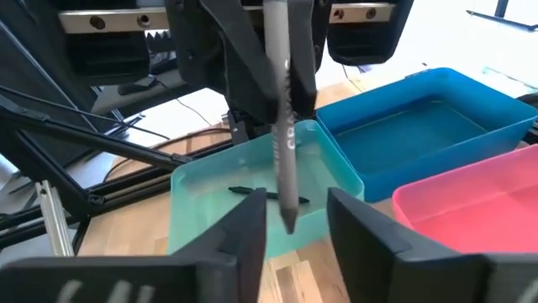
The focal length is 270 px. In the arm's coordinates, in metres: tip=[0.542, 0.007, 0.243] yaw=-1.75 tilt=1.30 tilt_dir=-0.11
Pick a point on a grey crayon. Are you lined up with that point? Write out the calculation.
Grey crayon: at (284, 126)
Spot straight below the gripper: (300, 198)
Gap right in the picture ≈ 0.001 m
Gap up in the picture ≈ 0.005 m
Picture right, in the arm's axes = (cos(yaw), sin(yaw)) = (cos(-1.75), sin(-1.75)) = (-0.178, -0.984)
Picture up, in the arm's axes = (-sin(yaw), cos(yaw)) = (0.984, -0.178)
Move = gap right · picture right + gap up · picture up = 0.001 · (-0.178, -0.984) + 0.005 · (0.984, -0.178) = (0.005, -0.002) m
Goal = tip + move = (0.542, 0.007) + (0.005, -0.002) = (0.547, 0.005) m
Length of the move = √(0.005² + (-0.002)²) = 0.005 m
Lined up (within 0.02 m)? 0.005 < 0.02, so yes
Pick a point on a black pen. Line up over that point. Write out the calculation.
Black pen: at (240, 189)
Spot straight below the gripper: (300, 198)
Gap right in the picture ≈ -0.128 m
Gap up in the picture ≈ 0.259 m
Picture right, in the arm's axes = (cos(yaw), sin(yaw)) = (cos(-1.75), sin(-1.75)) = (-0.178, -0.984)
Picture up, in the arm's axes = (-sin(yaw), cos(yaw)) = (0.984, -0.178)
Move = gap right · picture right + gap up · picture up = -0.128 · (-0.178, -0.984) + 0.259 · (0.984, -0.178) = (0.278, 0.080) m
Goal = tip + move = (0.542, 0.007) + (0.278, 0.080) = (0.820, 0.087) m
Length of the move = √(0.278² + 0.080²) = 0.289 m
Already lined up (within 0.02 m)? 0.289 ≥ 0.02, so no
